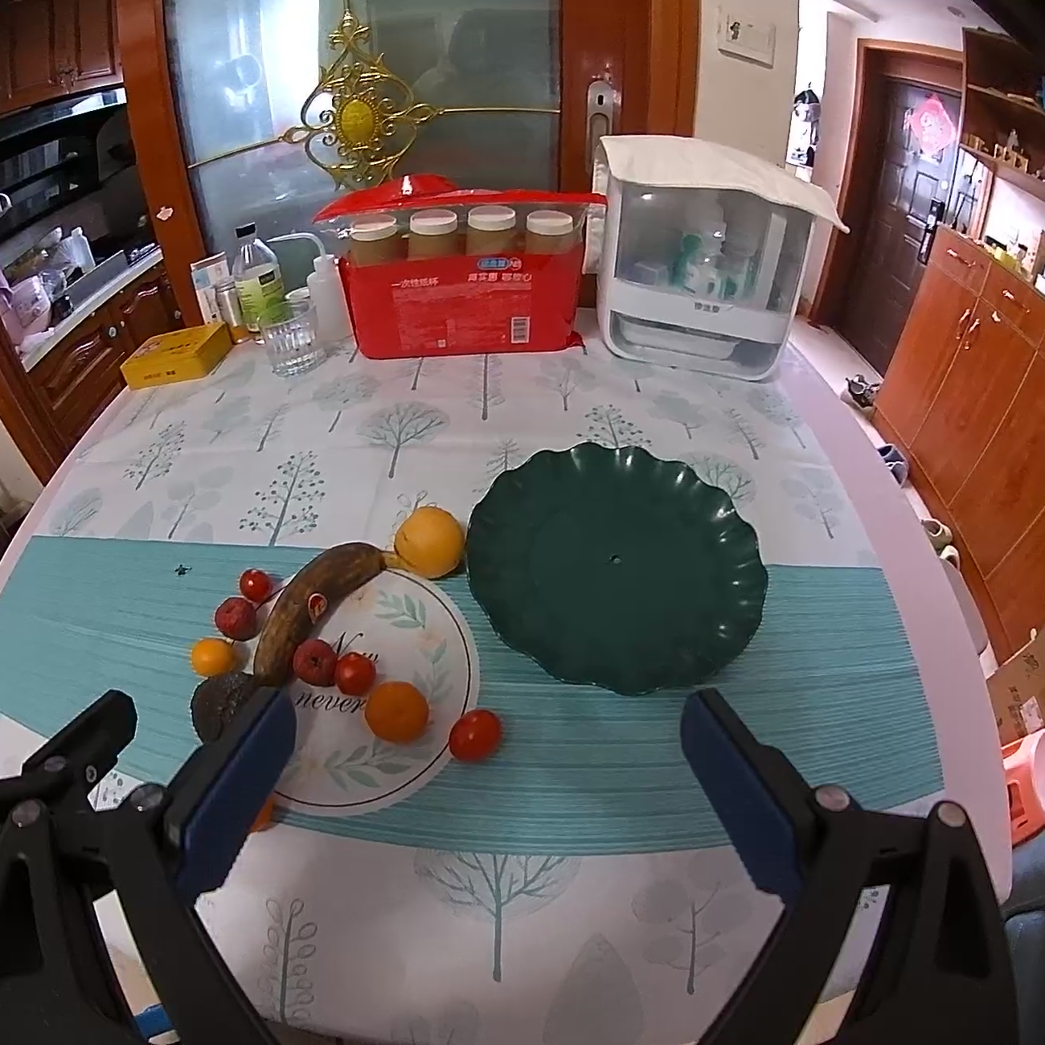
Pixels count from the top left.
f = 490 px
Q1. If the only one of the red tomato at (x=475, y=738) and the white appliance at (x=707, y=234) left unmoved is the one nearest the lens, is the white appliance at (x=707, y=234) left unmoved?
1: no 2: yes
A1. 1

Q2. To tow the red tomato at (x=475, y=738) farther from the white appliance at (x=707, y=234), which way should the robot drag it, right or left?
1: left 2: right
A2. 1

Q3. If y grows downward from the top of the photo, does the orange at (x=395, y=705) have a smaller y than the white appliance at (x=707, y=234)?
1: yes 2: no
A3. 2

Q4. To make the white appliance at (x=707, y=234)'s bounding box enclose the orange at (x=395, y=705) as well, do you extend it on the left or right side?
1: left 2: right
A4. 1

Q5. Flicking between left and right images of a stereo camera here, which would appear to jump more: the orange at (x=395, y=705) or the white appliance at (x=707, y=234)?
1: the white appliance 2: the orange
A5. 2

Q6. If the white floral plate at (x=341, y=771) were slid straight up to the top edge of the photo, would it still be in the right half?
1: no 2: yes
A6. 1

